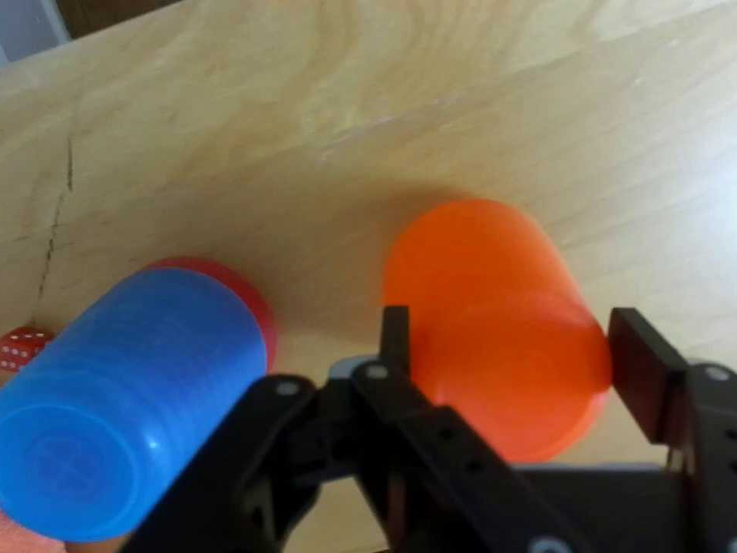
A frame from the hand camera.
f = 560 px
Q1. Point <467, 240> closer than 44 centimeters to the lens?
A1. yes

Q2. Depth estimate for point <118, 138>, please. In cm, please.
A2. 24.5 centimeters

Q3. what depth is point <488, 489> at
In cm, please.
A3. 7.9 centimeters

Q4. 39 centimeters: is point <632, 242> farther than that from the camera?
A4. no

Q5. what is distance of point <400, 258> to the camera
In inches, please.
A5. 8.8 inches

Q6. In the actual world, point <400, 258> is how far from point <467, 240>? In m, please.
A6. 0.037 meters

